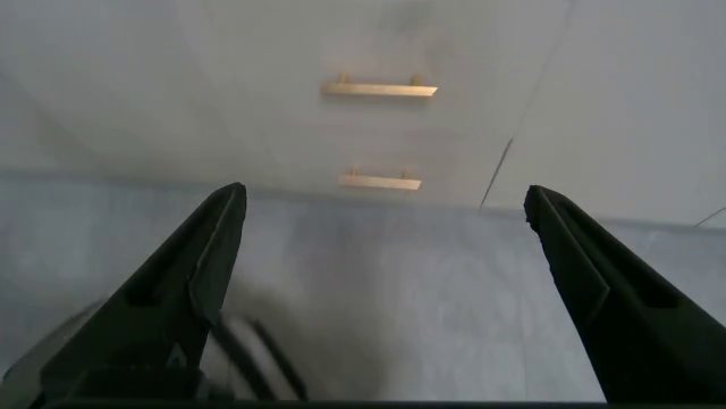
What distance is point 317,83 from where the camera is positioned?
506 mm

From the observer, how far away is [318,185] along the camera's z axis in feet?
2.58

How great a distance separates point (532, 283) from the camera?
716mm

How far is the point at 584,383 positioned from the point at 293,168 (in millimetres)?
667

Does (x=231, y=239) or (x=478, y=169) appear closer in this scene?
(x=231, y=239)

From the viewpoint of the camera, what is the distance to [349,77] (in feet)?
1.61

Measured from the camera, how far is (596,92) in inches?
18.26

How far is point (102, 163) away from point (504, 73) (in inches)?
32.01

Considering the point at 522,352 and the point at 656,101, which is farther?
the point at 522,352

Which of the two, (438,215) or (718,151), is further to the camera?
(438,215)

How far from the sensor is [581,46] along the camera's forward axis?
409 millimetres

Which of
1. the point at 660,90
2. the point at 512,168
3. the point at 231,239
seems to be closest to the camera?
the point at 231,239

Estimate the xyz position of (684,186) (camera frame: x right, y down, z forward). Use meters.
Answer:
(0.543, -0.028, 0.614)

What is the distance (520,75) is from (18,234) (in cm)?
111.1

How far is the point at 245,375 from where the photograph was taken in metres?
0.49

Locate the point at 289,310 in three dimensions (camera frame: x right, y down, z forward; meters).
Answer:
(-0.142, 0.215, 0.745)

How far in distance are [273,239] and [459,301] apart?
406 mm

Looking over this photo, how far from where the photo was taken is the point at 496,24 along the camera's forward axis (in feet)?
1.30

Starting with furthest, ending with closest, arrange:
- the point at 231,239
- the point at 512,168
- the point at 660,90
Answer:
the point at 512,168
the point at 660,90
the point at 231,239

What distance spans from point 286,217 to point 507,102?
51.8 cm

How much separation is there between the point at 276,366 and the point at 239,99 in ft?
1.27

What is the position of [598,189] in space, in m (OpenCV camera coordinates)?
(0.419, -0.026, 0.648)

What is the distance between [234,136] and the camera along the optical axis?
633 millimetres
